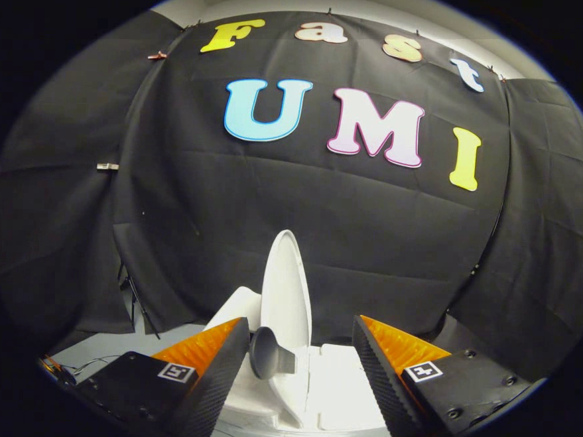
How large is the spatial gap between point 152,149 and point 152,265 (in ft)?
2.085

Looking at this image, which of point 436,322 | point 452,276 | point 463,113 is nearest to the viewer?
point 463,113

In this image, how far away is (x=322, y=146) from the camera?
2.412ft

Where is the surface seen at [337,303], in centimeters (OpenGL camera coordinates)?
(20.6, -44.5, -89.0)

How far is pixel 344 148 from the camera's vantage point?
0.726 meters

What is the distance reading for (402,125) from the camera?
67.3 centimetres

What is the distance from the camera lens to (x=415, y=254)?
0.779m

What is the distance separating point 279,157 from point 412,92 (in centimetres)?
66.5

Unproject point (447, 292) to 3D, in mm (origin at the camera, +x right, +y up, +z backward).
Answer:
(792, -427, -807)

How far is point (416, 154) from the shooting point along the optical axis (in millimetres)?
690

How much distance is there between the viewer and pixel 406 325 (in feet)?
2.957

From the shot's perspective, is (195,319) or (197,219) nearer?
(197,219)

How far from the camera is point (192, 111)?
2.416 feet

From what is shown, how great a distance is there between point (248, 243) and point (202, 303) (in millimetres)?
502

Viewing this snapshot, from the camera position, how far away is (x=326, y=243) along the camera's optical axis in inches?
32.16

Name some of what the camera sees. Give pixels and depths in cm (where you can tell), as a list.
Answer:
- toilet lid [285, 285]
- dark grey knob-like handle [267, 352]
- black cloth wall [404, 252]: 78.3 cm

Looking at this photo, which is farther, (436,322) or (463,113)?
(436,322)

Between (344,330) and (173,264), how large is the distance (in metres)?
0.953
